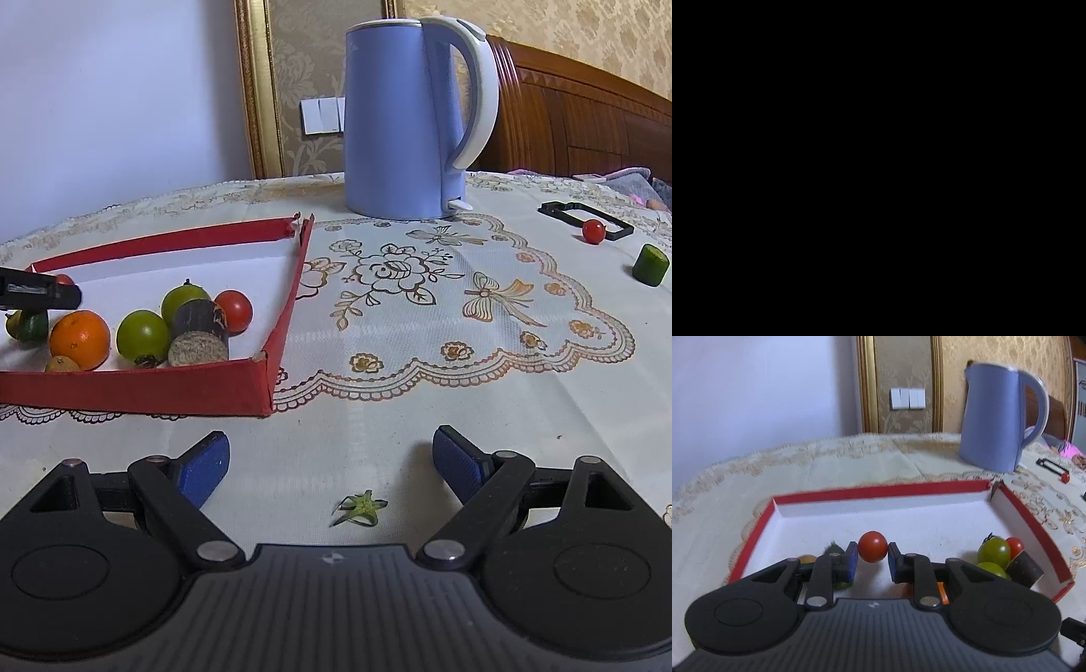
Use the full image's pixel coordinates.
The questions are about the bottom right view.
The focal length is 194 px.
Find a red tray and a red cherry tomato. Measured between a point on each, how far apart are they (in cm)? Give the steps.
Red tray: pixel (879, 491), depth ~ 23.4 cm
Red cherry tomato: pixel (873, 547), depth ~ 13.8 cm
Difference in the image plane ~ 4.5 cm
Depth difference = 23.4 - 13.8 = 9.6 cm
Distance = sqrt(difference in the image plane**2 + depth difference**2) = sqrt(4.5**2 + 9.6**2) = 10.6 cm
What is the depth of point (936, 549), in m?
0.188
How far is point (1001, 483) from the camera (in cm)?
22.8
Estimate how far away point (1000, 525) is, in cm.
20.7
